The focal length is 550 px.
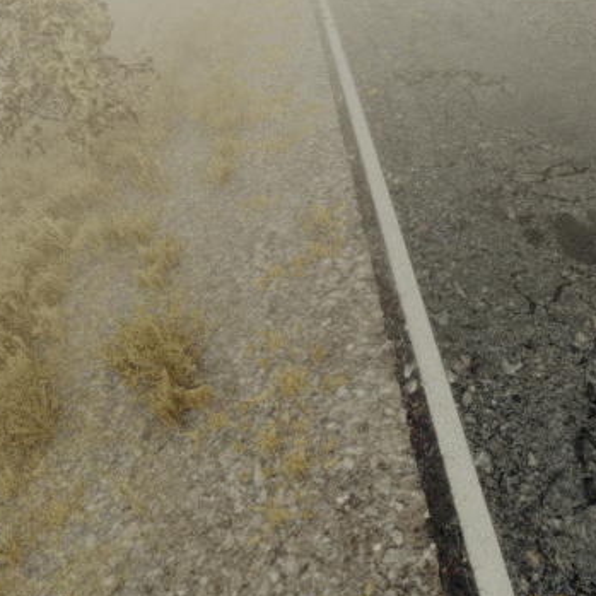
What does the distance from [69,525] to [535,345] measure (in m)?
3.38

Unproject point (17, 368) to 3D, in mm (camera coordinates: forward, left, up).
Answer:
(4481, 2148, -506)

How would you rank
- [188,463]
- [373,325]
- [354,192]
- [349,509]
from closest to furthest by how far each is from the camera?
[349,509], [188,463], [373,325], [354,192]

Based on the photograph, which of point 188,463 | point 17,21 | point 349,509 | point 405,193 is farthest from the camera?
point 17,21

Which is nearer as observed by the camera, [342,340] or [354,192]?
[342,340]

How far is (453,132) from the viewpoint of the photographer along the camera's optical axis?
19.4 feet

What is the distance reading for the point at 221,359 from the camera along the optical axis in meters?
4.71

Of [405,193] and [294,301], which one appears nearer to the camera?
[294,301]

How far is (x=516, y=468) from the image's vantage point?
326cm

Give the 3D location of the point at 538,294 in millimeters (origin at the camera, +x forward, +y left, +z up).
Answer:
(4028, -1812, 38)

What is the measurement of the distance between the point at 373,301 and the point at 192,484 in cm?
194

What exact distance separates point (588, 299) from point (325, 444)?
214cm

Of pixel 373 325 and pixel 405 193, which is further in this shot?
pixel 405 193

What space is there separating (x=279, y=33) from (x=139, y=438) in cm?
903

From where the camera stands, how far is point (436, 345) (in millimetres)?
4024

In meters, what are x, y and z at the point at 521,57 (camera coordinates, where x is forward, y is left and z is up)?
(6.72, -2.98, 3.19)

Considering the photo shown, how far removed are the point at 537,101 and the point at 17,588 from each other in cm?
636

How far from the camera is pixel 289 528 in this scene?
11.8 feet

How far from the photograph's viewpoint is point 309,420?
4074 millimetres

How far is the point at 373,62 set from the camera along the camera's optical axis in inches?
313

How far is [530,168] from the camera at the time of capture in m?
5.08

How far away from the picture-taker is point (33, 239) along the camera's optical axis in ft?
21.7

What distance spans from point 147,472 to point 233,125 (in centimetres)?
491
